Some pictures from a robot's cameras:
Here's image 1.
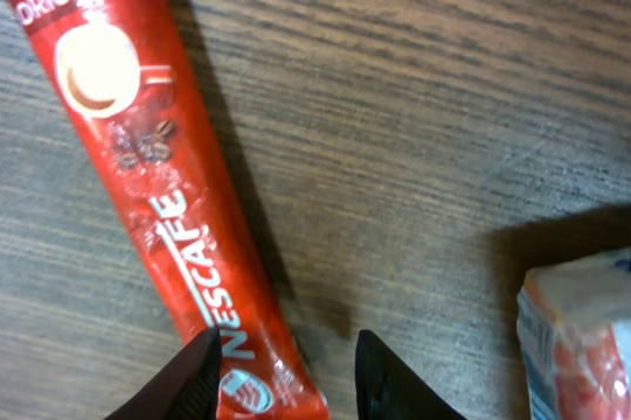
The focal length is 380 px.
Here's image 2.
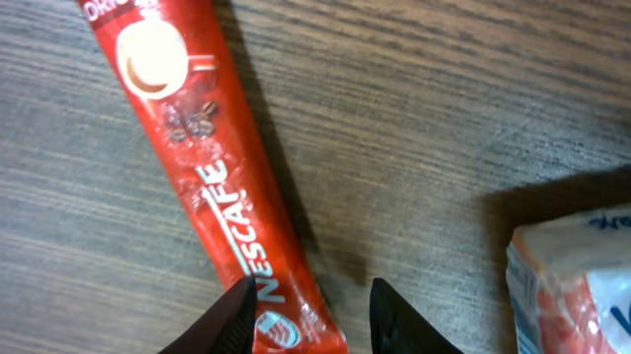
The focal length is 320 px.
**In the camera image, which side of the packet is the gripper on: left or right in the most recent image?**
Right.

